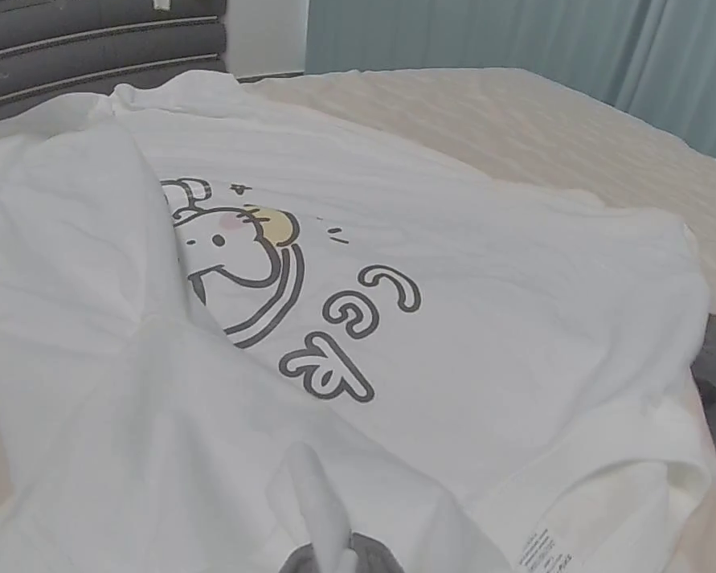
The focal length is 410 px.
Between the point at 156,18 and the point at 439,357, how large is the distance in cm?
199.5

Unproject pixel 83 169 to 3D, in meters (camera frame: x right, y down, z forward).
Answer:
(-0.219, -0.100, 0.293)

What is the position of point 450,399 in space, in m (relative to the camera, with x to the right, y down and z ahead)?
(0.044, 0.052, 0.190)

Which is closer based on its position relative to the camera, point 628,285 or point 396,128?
point 628,285

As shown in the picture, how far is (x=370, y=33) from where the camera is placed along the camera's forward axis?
1832mm

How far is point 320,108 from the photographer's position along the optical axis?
1.781 feet

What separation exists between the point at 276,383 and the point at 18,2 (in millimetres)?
1923

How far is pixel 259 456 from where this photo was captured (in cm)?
12.4

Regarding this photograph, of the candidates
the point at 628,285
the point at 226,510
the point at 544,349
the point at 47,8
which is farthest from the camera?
the point at 47,8

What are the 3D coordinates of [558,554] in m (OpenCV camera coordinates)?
(0.082, 0.104, 0.137)

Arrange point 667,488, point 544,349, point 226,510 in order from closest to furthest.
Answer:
point 226,510, point 667,488, point 544,349

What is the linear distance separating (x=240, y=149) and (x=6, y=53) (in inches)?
64.22

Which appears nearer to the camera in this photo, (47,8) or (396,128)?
(396,128)

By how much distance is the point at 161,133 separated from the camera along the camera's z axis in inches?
15.72

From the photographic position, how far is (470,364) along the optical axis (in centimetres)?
20.6

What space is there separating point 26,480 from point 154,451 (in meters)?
0.056

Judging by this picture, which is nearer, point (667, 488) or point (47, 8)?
point (667, 488)

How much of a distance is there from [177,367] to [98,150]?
274 mm

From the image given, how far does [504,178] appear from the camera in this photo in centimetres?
42.7

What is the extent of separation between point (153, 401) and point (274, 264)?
121mm

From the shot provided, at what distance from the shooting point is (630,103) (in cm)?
116.2

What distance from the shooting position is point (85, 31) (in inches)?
52.98

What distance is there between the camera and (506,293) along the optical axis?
25.1 cm
